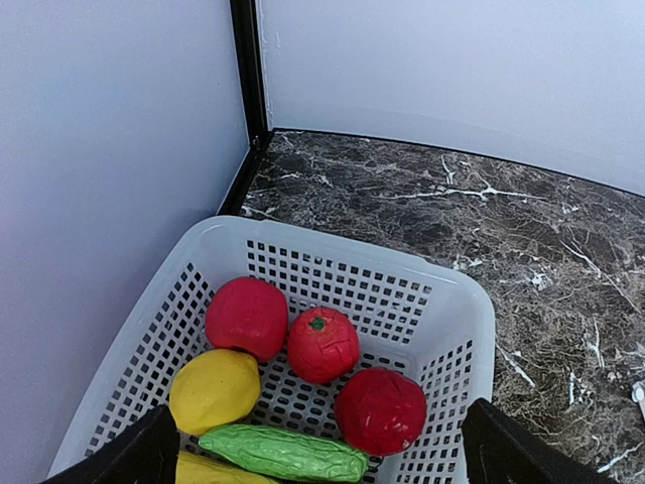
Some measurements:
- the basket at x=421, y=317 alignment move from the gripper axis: 9.0 cm to the right and 8.8 cm down
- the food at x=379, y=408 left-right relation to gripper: Right
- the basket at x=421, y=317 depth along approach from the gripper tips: 17.4 cm
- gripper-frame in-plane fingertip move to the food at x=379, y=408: 4.3 cm to the right and 10.9 cm down
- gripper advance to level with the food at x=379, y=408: 9.3 cm
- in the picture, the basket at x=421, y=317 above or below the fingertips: Above
